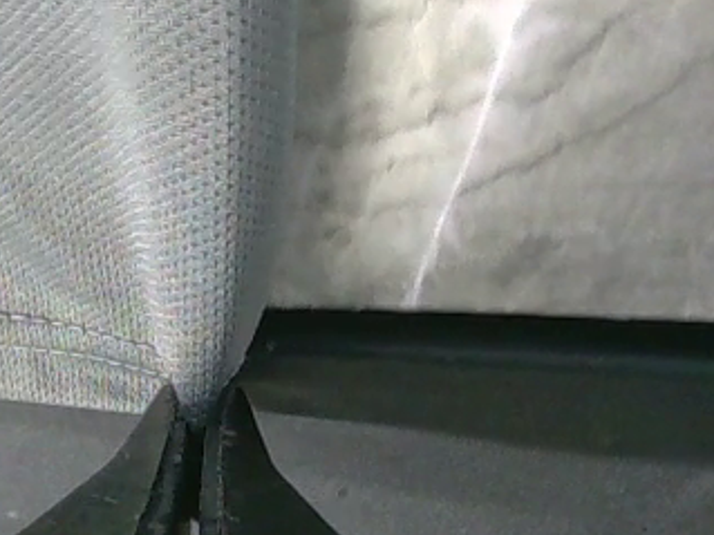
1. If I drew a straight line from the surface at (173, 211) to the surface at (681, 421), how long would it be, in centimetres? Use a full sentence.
Measured in 3D, the distance from the surface at (173, 211) to the surface at (681, 421) is 7.6 centimetres.
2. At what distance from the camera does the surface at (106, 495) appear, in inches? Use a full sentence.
From where the picture was taken, the surface at (106, 495) is about 3.7 inches away.
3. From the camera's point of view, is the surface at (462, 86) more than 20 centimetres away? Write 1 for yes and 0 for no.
0
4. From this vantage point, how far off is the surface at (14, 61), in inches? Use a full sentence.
The distance between the lens and the surface at (14, 61) is 4.4 inches.
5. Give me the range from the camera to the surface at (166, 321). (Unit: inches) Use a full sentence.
In camera coordinates, the surface at (166, 321) has a depth of 4.8 inches.
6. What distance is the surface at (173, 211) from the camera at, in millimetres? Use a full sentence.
The range from the camera to the surface at (173, 211) is 108 millimetres.
